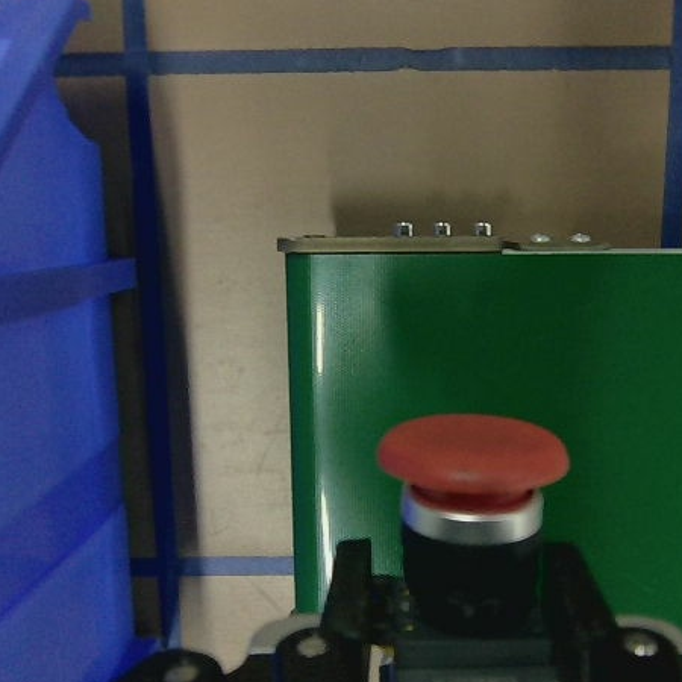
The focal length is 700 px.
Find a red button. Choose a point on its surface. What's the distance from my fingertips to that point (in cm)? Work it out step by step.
Where the fingertips would meet: pixel (467, 582), depth ≈ 16.0 cm
Red button: pixel (450, 455), depth ≈ 14.6 cm
Forward = object depth - fingertip depth = 14.6 - 16.0 = -1.4 cm
Right of the fingertips ≈ -0.5 cm
Down from the fingertips ≈ -3.1 cm
Straight-line distance = sqrt(forward^2 + right^2 + down^2) = sqrt((-1.4)^2 + (-0.5)^2 + (-3.1)^2) = 3.4 cm
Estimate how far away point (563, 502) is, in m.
0.269
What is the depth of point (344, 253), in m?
0.251
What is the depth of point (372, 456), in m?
0.266
